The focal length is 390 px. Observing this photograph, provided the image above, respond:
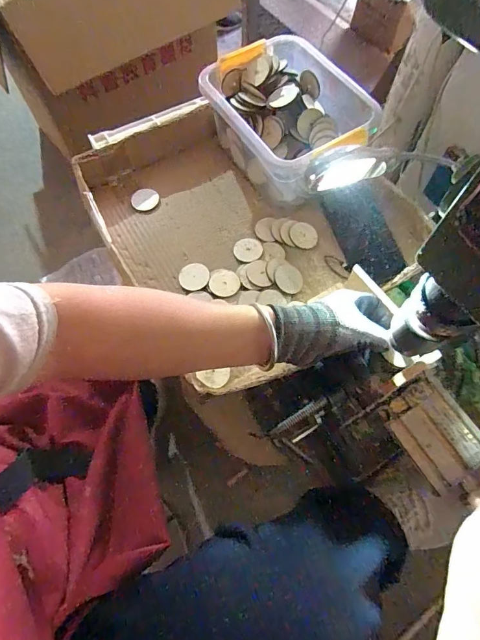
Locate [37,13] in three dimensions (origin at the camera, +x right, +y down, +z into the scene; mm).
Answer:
(-547, -829, 982)

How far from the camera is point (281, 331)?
38.0cm

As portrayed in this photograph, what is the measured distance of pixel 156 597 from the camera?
350 mm

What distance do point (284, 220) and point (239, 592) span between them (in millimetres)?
458

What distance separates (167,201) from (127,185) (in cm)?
8.9

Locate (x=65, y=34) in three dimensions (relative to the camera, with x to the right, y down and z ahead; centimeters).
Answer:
(-50.0, -81.9, 104.5)

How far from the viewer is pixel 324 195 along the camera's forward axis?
1.898ft

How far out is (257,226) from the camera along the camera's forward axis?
59.0 cm

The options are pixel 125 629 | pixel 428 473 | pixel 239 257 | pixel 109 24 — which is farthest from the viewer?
pixel 109 24

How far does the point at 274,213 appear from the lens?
595 millimetres

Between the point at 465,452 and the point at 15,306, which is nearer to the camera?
the point at 15,306

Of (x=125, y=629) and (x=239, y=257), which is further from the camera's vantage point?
(x=239, y=257)

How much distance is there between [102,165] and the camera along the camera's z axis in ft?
1.971

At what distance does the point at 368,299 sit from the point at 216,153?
39.1 cm

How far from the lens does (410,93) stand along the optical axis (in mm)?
853

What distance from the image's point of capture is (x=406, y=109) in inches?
35.35

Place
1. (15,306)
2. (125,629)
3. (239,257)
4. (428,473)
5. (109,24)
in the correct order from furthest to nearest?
(109,24), (239,257), (428,473), (125,629), (15,306)

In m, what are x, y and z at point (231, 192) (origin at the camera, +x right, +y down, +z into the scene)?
(-0.014, -0.210, 0.618)

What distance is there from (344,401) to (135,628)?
293 millimetres

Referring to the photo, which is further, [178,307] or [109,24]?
[109,24]

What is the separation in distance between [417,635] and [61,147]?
5.275ft

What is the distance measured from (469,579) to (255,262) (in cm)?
40.1

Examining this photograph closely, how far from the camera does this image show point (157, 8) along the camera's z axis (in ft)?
3.385
